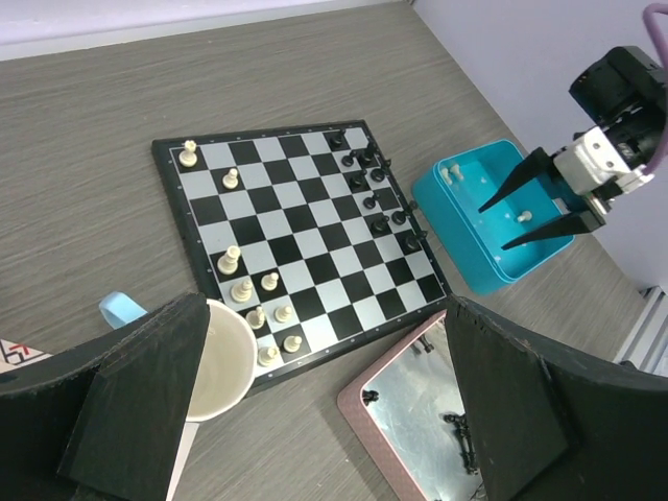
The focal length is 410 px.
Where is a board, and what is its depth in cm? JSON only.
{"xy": [356, 286], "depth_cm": 45.8}
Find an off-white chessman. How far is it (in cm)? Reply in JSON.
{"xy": [228, 263], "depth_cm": 39.9}
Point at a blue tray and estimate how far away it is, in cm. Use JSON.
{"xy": [472, 235], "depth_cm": 51.9}
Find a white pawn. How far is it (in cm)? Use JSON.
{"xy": [186, 157], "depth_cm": 43.2}
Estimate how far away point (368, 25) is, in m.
0.699
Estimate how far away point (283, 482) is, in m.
0.364
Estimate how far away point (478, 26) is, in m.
0.748
